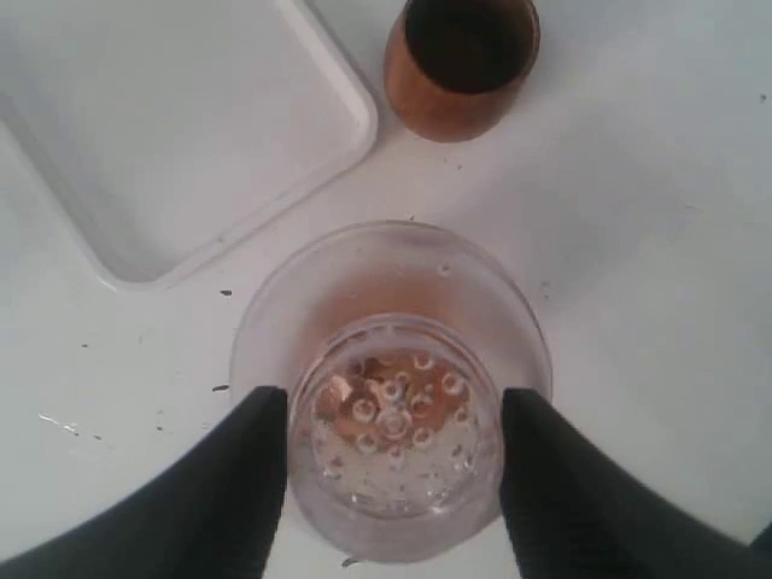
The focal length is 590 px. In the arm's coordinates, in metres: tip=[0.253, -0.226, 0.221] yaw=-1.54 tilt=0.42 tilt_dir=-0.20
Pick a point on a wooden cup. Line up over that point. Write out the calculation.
Wooden cup: at (460, 59)
Going straight down, the gripper lands at: (392, 421)
Error right in the image ≈ 0.057 m
Error up in the image ≈ 0.147 m
Image right, in the arm's axes = (cos(yaw), sin(yaw)) = (cos(-1.54), sin(-1.54)) = (0.031, -1.000)
Image up, in the arm's axes = (-sin(yaw), cos(yaw)) = (1.000, 0.031)
Move = error right * image right + error up * image up = 0.057 * (0.031, -1.000) + 0.147 * (1.000, 0.031) = (0.149, -0.052) m
New position = tip + move = (0.253, -0.226) + (0.149, -0.052) = (0.402, -0.278) m
Length of the move = sqrt(0.149^2 + (-0.052)^2) = 0.158 m
Lined up before moving (within 0.02 m)? 0.158 >= 0.02, so no
